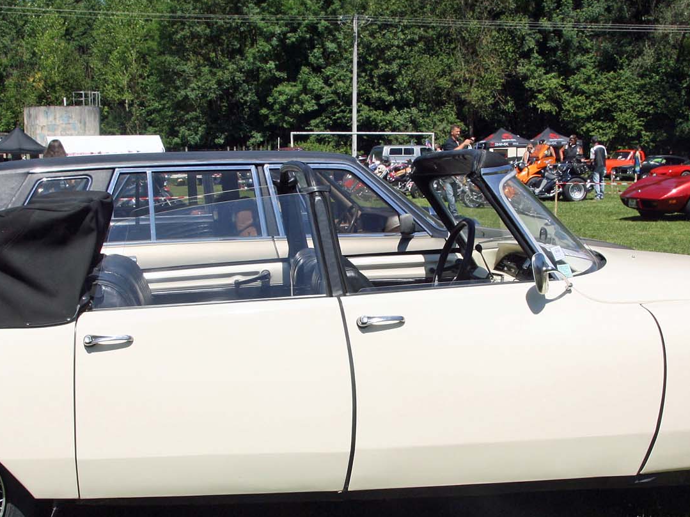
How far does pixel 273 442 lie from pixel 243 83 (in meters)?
51.9

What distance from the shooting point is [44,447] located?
3.56 meters

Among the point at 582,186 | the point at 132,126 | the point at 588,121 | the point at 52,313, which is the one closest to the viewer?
the point at 52,313

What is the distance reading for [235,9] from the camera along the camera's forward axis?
182 ft

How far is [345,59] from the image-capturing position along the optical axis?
51219 millimetres

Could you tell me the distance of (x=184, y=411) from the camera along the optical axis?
11.6ft

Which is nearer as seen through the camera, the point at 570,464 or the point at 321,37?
the point at 570,464

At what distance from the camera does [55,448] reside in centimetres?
356

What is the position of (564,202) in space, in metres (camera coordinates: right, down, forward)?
(6.56, -1.68, 26.27)

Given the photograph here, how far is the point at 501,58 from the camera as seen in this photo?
50928 mm

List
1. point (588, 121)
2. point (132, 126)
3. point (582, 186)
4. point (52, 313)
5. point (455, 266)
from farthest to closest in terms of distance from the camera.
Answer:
point (132, 126)
point (588, 121)
point (582, 186)
point (455, 266)
point (52, 313)

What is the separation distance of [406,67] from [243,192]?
47.8m

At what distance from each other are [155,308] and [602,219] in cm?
1829

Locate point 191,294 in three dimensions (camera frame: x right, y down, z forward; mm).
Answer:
(-703, 168, 4108)

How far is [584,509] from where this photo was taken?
425 centimetres

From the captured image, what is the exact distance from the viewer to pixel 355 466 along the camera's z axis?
360 centimetres

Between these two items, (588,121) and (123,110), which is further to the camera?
(123,110)

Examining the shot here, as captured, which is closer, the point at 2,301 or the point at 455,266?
the point at 2,301

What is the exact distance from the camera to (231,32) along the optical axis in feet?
181

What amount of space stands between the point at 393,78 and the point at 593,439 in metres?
48.7

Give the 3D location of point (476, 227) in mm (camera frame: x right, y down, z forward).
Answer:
(694, -166, 4672)

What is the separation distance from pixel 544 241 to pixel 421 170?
0.90 m

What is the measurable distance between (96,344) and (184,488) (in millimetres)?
682
